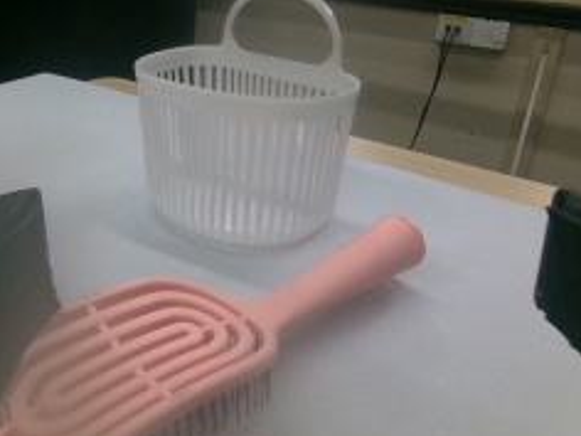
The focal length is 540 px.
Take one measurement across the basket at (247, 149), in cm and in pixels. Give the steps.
Real size ≈ 12.4 cm
Opposite edges: (143, 129), (353, 106)
Size in the image = √((353 − 143)² + (129 − 106)²) = 211 px
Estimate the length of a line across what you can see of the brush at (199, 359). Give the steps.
Real size ≈ 6.2 cm
Opposite edges: (170, 279), (223, 425)
Size in the image = √((223 − 170)² + (425 − 279)²) = 155 px
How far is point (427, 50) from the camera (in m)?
1.418
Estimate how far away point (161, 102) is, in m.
0.301
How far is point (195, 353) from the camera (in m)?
0.189
